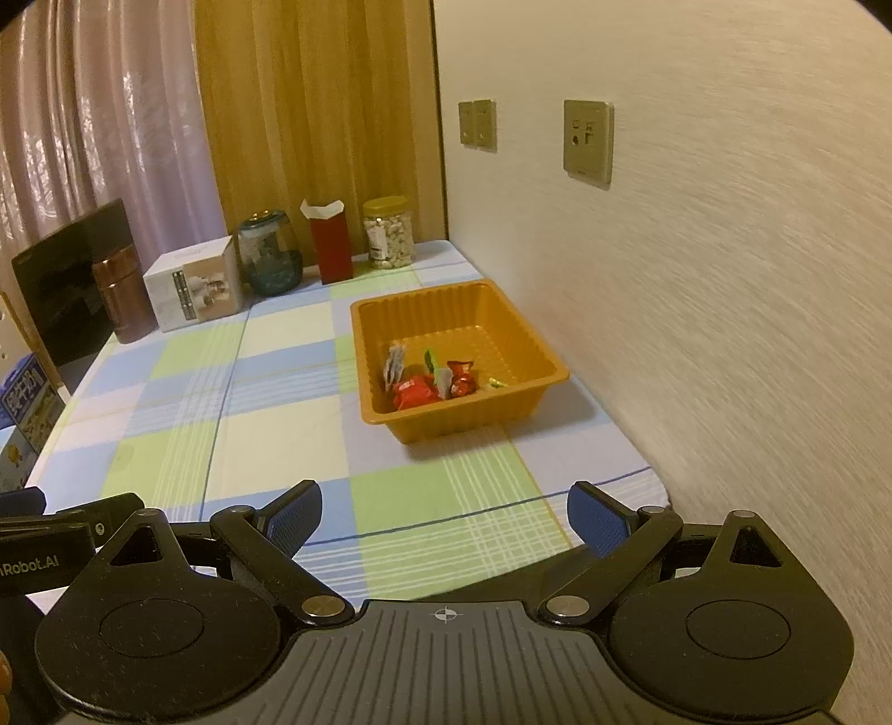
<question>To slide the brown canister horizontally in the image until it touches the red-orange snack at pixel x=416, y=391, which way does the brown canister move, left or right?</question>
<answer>right</answer>
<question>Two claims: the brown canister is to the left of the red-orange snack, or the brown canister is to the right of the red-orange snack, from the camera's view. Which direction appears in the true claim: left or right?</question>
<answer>left</answer>
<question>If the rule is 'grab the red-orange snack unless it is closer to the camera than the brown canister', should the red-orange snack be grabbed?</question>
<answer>no</answer>
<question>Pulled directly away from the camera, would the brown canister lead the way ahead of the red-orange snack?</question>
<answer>yes</answer>
